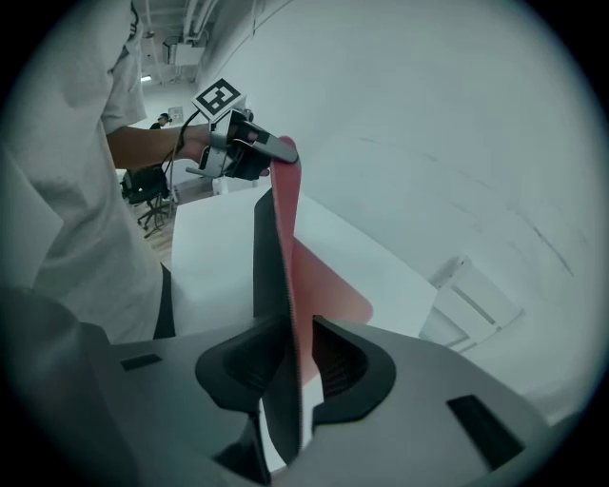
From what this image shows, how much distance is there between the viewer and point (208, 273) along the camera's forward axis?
30.7cm

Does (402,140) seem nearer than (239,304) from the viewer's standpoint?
No

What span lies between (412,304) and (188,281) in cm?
54.9

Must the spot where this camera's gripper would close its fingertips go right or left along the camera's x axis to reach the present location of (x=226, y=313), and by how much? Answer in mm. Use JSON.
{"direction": "left", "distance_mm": 144}

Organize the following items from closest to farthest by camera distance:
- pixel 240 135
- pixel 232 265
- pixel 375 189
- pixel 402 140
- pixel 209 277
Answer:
pixel 240 135, pixel 209 277, pixel 232 265, pixel 402 140, pixel 375 189

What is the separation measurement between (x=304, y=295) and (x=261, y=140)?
11.63 inches

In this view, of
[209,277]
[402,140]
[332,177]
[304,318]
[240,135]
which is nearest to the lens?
[240,135]

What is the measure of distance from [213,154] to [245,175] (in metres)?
0.073

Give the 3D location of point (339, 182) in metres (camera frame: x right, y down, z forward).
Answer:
(0.178, -0.310, 0.680)

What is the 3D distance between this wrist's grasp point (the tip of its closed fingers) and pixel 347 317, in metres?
0.208

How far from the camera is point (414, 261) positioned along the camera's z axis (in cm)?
52.1

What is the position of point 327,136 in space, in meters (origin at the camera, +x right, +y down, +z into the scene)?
(0.120, -0.539, 0.618)

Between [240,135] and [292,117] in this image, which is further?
[292,117]

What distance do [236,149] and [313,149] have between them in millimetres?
662

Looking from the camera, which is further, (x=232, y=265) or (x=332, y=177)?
(x=332, y=177)

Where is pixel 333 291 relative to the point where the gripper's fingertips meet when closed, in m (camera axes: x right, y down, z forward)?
(0.073, 0.054, 0.201)

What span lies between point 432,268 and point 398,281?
0.290 meters

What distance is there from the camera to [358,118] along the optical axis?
47.1 cm

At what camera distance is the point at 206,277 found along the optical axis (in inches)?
11.76

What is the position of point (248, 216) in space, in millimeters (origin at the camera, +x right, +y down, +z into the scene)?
(-205, -102, 510)

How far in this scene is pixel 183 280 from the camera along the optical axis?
0.281m

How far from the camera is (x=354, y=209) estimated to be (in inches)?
26.48

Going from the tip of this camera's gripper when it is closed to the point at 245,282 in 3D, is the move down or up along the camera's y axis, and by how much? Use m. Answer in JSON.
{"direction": "down", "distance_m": 0.033}

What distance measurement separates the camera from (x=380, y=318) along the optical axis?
268 mm

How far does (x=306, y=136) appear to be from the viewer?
711mm

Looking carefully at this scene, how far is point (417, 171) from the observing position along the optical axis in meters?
0.403

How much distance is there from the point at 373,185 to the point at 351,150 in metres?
0.187
